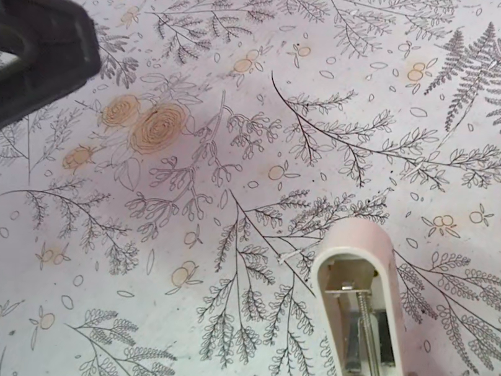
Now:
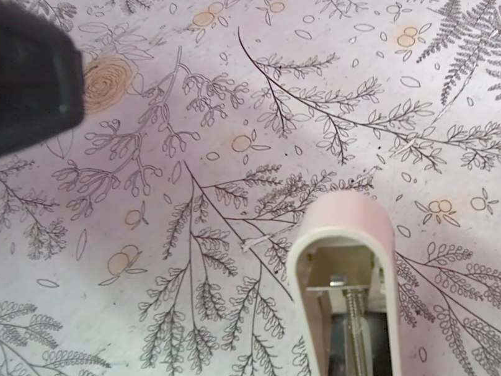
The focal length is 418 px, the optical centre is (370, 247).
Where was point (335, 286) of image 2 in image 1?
[348, 290]
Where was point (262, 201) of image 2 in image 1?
[294, 221]
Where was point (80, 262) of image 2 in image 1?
[150, 276]
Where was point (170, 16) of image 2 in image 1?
[215, 64]
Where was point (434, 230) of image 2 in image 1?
[437, 241]
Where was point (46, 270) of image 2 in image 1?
[123, 283]
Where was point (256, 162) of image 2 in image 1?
[288, 188]
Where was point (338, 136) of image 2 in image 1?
[356, 163]
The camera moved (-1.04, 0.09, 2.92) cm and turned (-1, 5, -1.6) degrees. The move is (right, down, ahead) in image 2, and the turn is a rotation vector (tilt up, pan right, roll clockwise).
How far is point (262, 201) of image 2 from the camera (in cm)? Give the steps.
Match in image 1: (294, 221)
Lens distortion: small
Without the rotation = (294, 221) rotated by (1, -5, 1.6) degrees = (256, 210)
Shift in y = 210 - 201 = 9 px, too small to triangulate
Depth ≈ 17.4 cm
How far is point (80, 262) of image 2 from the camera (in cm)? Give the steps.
Match in image 1: (150, 276)
Lens distortion: small
Without the rotation = (150, 276) rotated by (1, -5, 1.6) degrees = (101, 263)
Shift in x = 101 - 80 = 21 px
Pixels from centre = 101 - 370 = -269 px
Depth = (focal length · move right - pixels from centre · move ahead) / shift = (418 · (-1.04) - (-269) · 2.92) / 21 = (-434.72 - (-785.48)) / 21 = 350.76 / 21 = 16.7 cm
